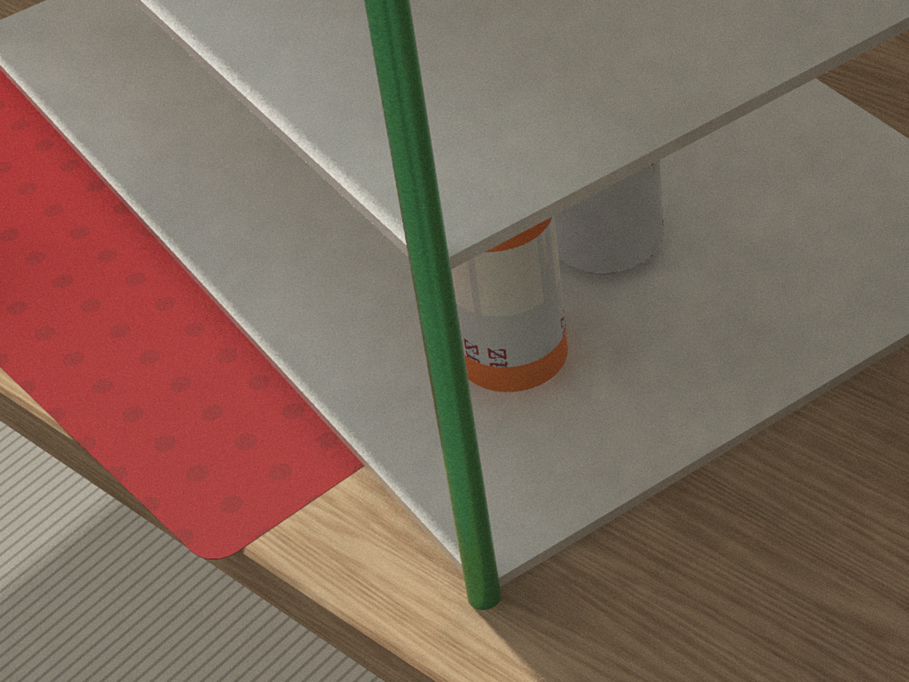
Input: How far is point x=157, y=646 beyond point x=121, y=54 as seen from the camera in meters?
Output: 0.891
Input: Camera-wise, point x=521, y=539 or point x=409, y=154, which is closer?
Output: point x=409, y=154
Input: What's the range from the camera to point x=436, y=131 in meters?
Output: 0.699
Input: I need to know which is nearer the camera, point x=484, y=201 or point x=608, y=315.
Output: point x=484, y=201
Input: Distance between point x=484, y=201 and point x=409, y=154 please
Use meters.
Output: 0.068
